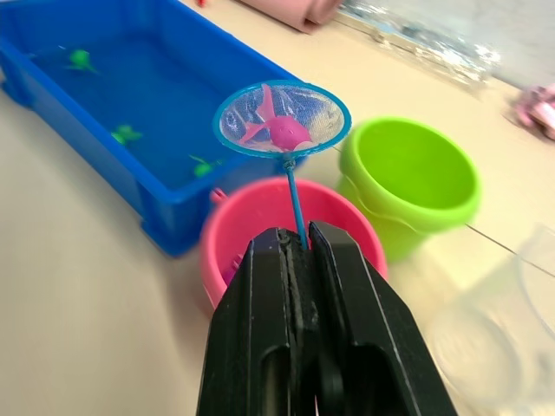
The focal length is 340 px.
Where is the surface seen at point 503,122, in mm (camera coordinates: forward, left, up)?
(538, -361, 132)

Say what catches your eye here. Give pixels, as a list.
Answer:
- net (282, 118)

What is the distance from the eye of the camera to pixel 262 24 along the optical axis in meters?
0.568

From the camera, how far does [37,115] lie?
344 millimetres

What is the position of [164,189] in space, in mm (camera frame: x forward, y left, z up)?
(226, 76, 10)

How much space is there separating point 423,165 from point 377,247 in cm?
13.2

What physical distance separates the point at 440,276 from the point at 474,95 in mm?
394

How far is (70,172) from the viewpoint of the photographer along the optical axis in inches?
12.42

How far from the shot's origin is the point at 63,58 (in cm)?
37.6

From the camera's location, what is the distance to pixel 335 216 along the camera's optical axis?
238 mm

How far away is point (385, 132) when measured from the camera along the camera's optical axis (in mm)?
301

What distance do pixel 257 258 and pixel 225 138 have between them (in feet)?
0.422

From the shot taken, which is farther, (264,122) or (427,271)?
(427,271)

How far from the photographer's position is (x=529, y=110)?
1.740 feet

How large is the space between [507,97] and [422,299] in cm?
47.4

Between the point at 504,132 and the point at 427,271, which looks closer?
the point at 427,271

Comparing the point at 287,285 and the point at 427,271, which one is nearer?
the point at 287,285

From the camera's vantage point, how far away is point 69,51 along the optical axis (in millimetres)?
376
